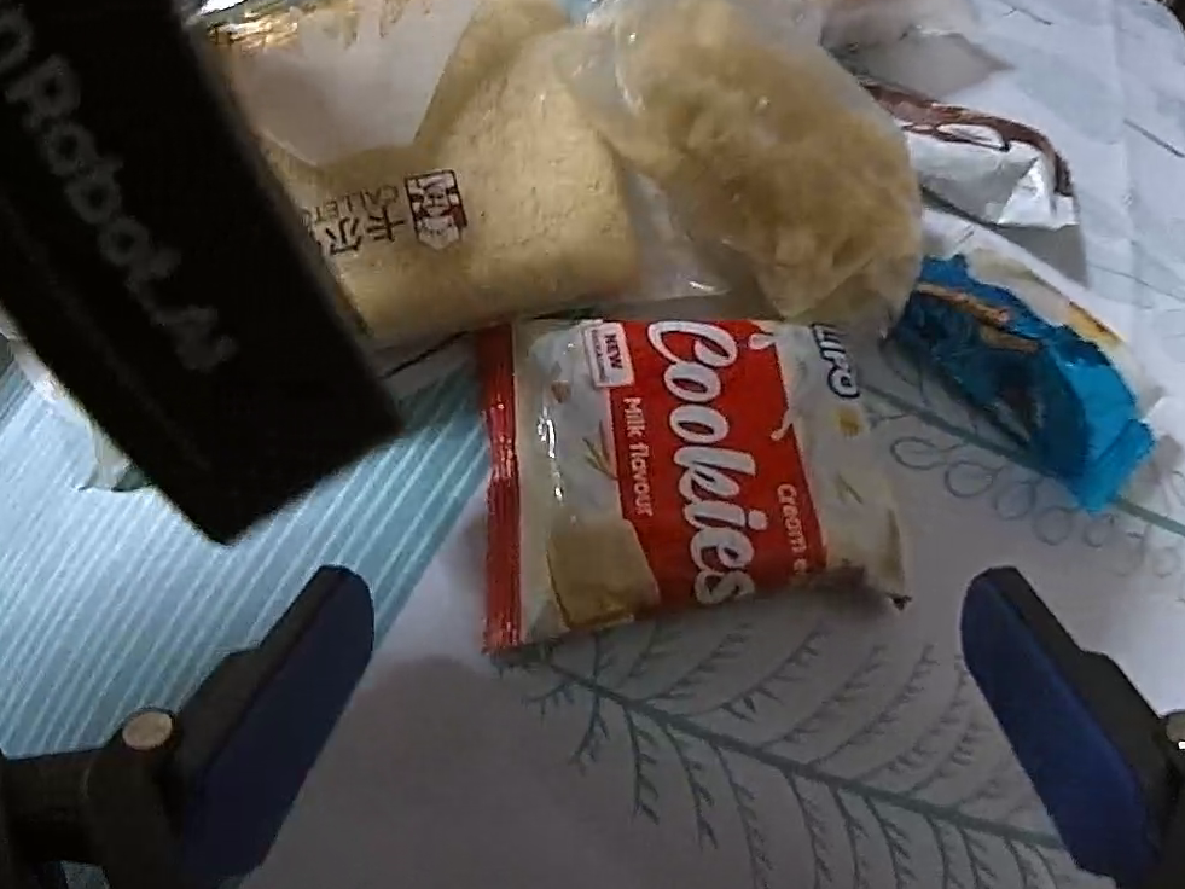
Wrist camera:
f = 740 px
> For the blue wrapper near (x=1037, y=377), the stationary target, which direction must the red-edged packet near (x=667, y=465) be moved horizontally in the image?
Right
> If the fingers spread to 4 cm, is the red-edged packet near (x=667, y=465) too wide for them?
Yes
